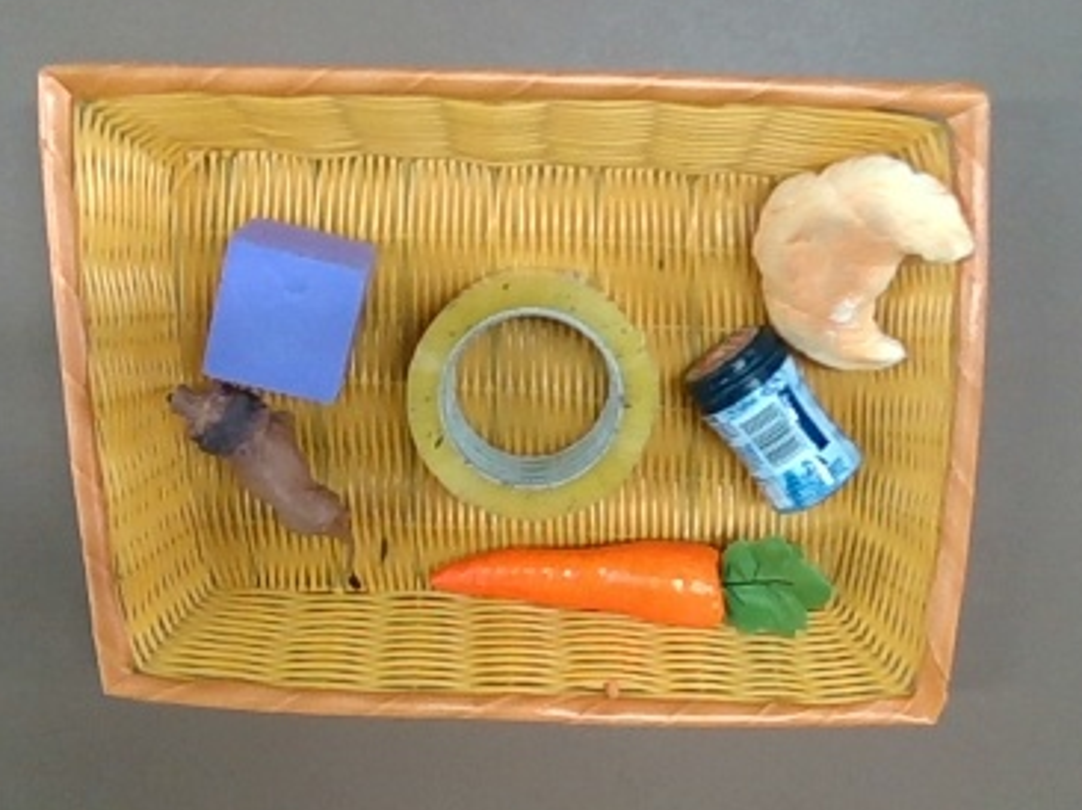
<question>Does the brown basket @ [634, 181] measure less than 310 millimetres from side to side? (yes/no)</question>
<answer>no</answer>
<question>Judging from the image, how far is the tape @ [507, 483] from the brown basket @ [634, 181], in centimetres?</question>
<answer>roughly 15.2 centimetres</answer>
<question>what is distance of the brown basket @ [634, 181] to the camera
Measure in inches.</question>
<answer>roughly 21.0 inches</answer>
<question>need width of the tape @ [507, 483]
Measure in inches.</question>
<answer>roughly 4.4 inches</answer>
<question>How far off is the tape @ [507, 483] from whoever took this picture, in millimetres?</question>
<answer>roughly 524 millimetres</answer>
